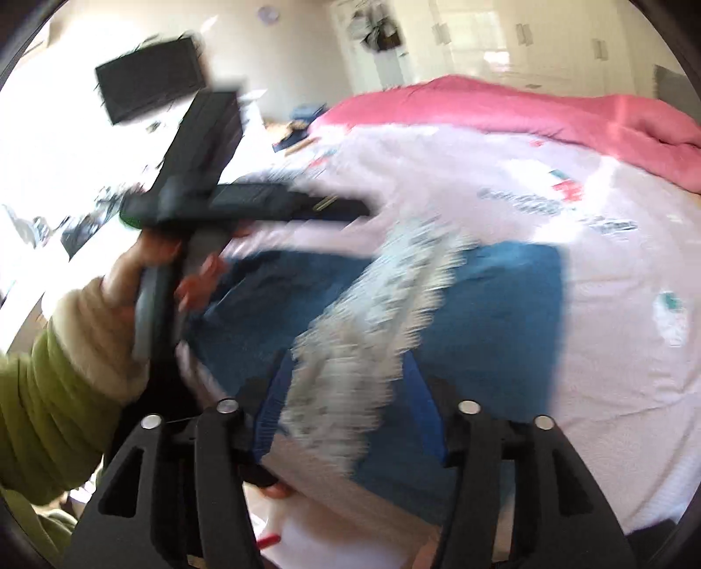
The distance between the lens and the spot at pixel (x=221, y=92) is 5.2 in.
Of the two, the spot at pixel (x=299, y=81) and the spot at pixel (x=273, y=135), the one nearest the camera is the spot at pixel (x=273, y=135).
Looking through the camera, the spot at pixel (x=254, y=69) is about 63.6 in away.
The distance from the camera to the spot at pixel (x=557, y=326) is 6.2 in.
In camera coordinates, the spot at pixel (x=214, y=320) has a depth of 9.3 in.
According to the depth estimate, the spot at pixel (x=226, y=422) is 2.6 in from the camera.
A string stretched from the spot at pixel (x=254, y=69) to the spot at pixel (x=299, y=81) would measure 23.2 in.
